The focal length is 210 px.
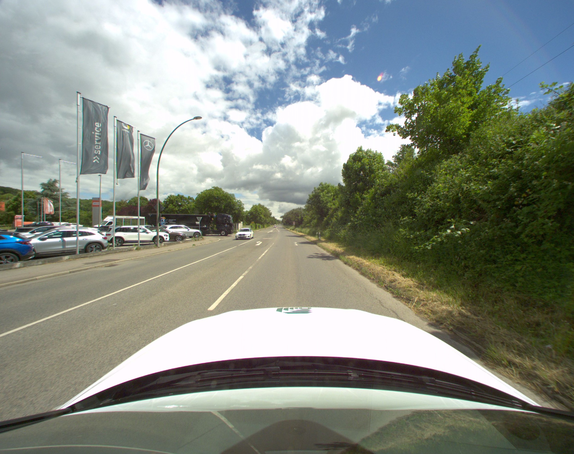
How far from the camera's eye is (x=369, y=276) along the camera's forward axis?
20.9ft

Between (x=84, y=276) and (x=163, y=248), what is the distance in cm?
883

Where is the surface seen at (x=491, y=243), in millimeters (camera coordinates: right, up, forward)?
(4426, -398, 4736)

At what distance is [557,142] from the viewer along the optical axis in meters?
3.50

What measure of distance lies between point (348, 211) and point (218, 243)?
1308 centimetres

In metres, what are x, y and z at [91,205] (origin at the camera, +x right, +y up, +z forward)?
(-37.29, 3.73, 40.05)

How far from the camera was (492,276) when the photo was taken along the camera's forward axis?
4576mm

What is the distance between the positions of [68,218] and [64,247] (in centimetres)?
6162

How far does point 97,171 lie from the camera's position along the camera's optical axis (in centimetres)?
1273

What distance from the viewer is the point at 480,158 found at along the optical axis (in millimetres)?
6605

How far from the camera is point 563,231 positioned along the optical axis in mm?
3792

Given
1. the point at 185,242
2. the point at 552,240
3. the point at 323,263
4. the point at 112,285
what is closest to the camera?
the point at 552,240

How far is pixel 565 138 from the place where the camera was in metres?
3.74

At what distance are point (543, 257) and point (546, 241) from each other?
0.46 m

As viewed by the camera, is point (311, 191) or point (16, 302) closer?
point (16, 302)

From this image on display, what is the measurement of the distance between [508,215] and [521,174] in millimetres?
872

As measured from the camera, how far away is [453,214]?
6.53 meters

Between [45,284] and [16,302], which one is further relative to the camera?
[45,284]

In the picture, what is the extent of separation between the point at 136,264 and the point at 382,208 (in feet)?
43.2

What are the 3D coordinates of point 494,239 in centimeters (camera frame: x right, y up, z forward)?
(445, -30, 470)

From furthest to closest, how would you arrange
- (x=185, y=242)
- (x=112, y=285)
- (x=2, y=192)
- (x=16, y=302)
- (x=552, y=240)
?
(x=2, y=192), (x=185, y=242), (x=112, y=285), (x=16, y=302), (x=552, y=240)

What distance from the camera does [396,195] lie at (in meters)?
11.1

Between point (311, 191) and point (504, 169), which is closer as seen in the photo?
point (504, 169)
